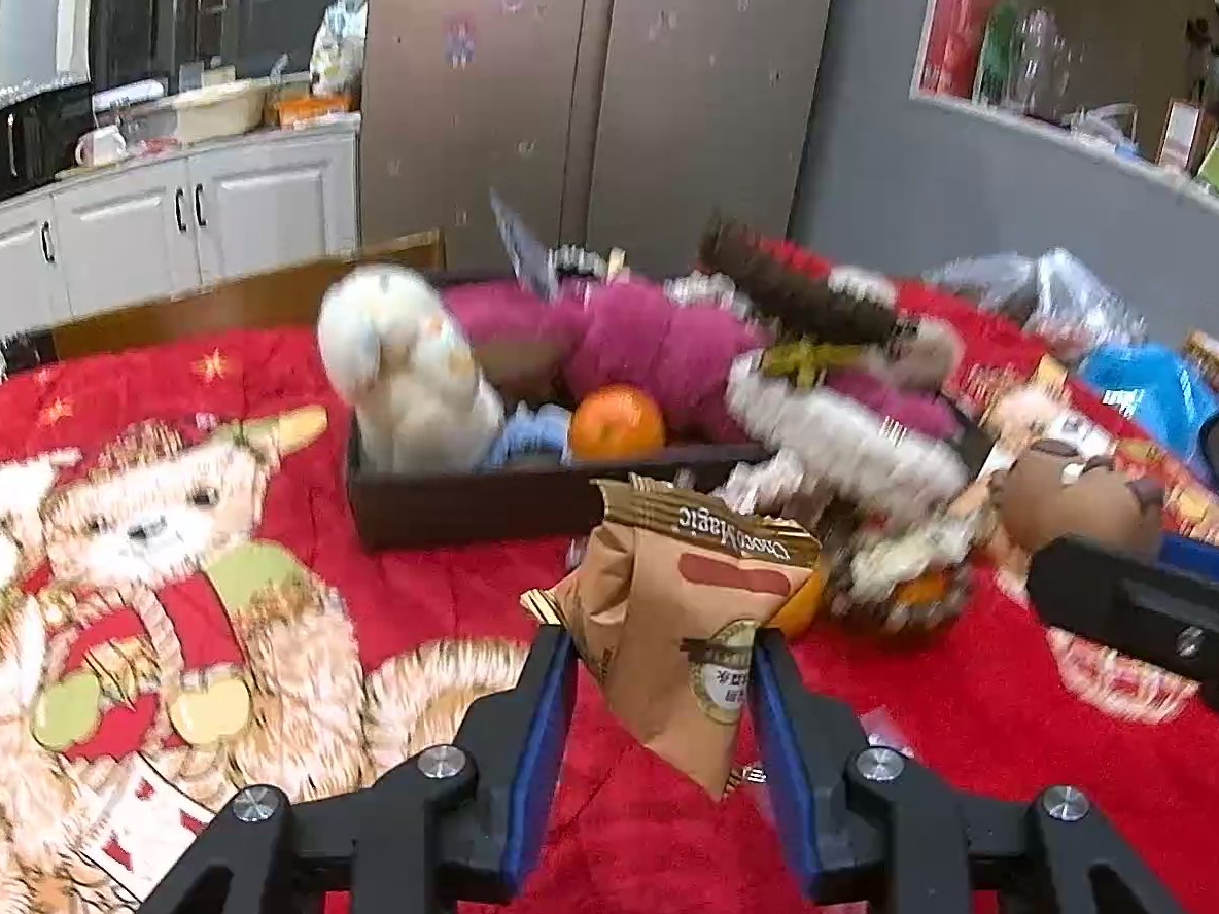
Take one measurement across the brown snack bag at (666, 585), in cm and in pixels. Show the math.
True size ≈ 4.1 cm
Opposite edges: (615, 714), (703, 495)
Apparent size = √((703 - 615)² + (714 - 495)²) = 236 px
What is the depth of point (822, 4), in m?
1.01
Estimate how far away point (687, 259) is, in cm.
129.8
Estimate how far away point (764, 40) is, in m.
1.04
